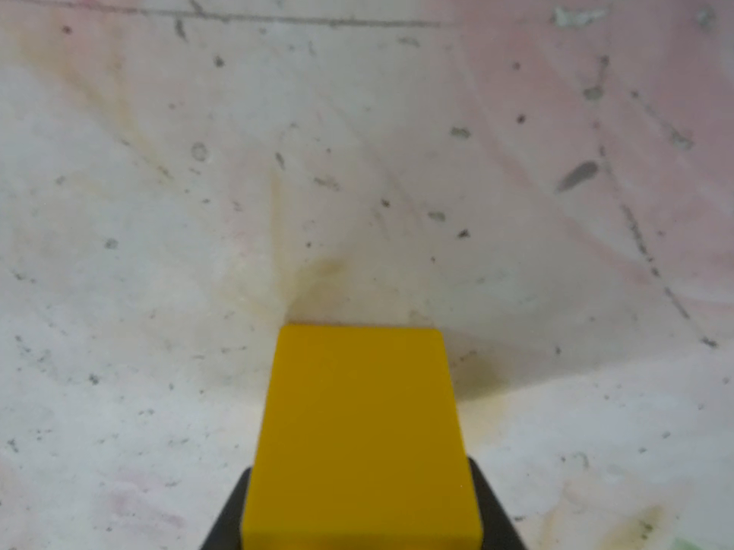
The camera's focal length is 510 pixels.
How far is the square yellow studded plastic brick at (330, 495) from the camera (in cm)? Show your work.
Real size ≈ 3.2 cm
Edge pixels: (248, 495), (474, 495)
Size in pixels = 474 - 248 = 226 px
Depth = focal length · real size / size in pixels = 510 · 3.2 / 226 = 7.2 cm
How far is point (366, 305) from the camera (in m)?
0.100
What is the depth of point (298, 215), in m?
0.092
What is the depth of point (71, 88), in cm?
8.5
